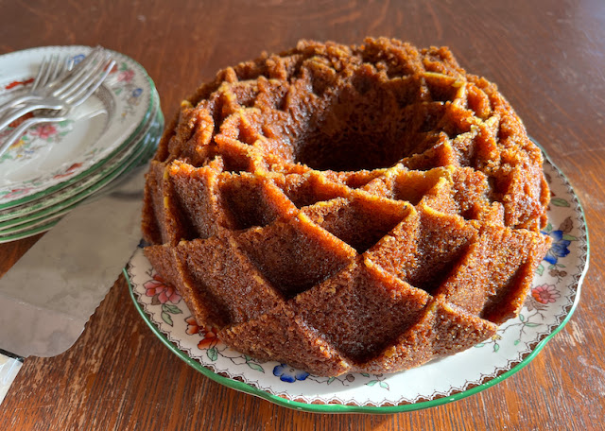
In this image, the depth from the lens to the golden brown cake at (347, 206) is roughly 44.5 cm.
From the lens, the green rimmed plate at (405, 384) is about 45.1 cm away.
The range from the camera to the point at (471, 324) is 45.1 cm.
